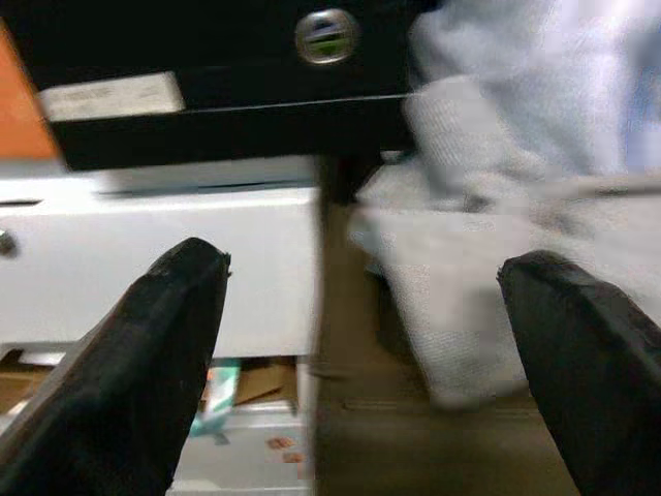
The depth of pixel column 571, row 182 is 124 mm.
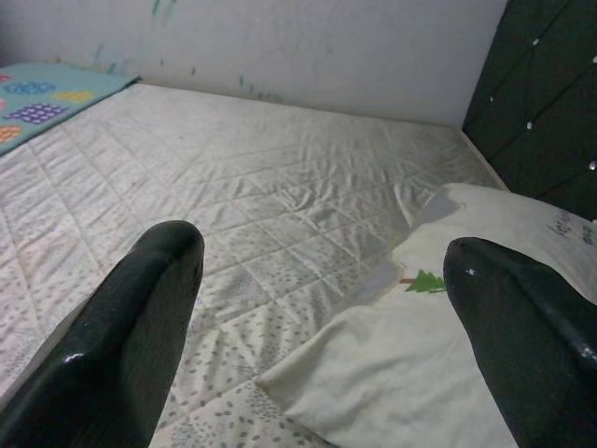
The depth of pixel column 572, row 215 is 646 mm.
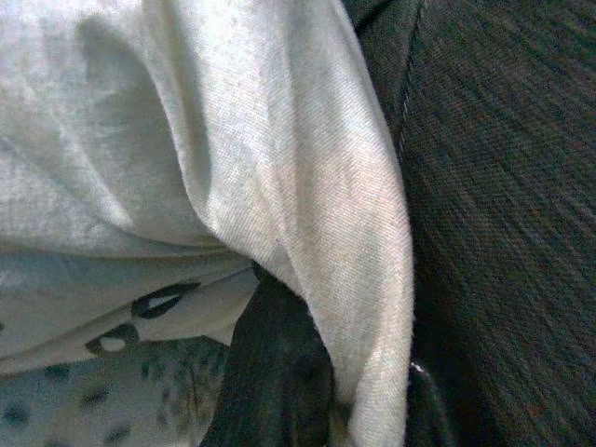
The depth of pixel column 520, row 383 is 63 mm.
